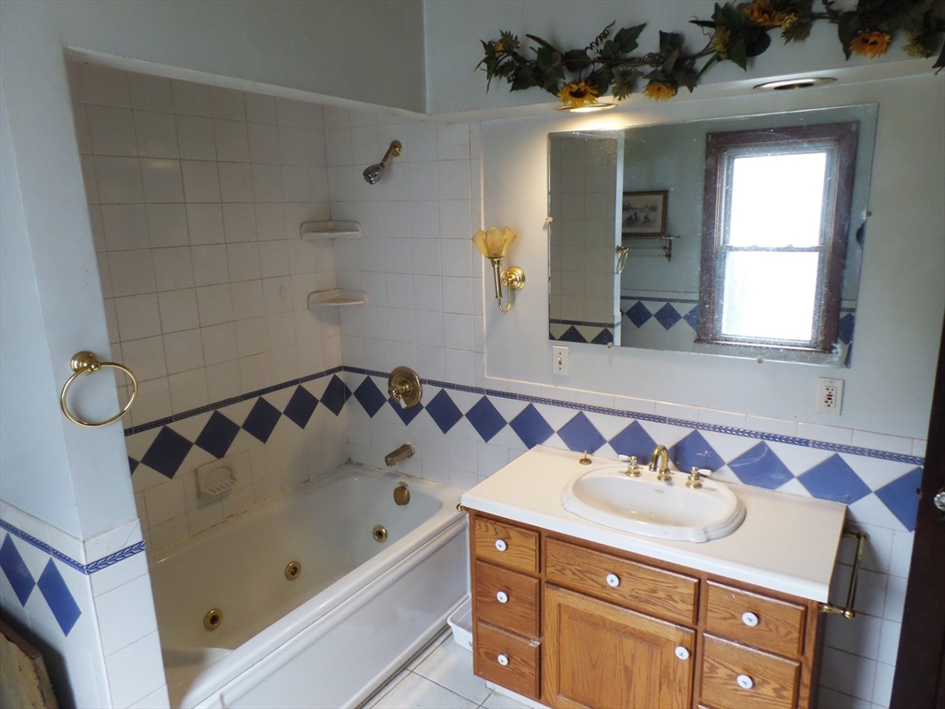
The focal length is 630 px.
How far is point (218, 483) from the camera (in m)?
2.508
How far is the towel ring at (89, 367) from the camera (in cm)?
131.8
